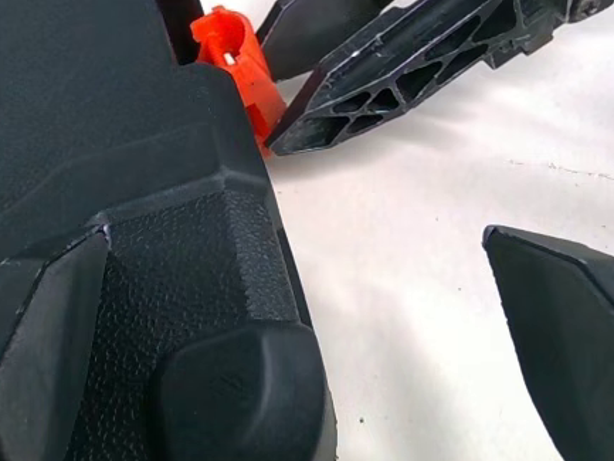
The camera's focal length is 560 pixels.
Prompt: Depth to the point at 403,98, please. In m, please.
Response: 0.156 m or so.

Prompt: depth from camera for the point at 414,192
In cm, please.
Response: That's 17.0 cm.

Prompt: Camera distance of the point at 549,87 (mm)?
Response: 198 mm, roughly.

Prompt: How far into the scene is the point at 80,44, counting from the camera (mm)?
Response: Somewhere near 137 mm.

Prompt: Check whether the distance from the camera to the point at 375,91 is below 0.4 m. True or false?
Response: True.

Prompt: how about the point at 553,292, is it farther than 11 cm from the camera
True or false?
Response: False.

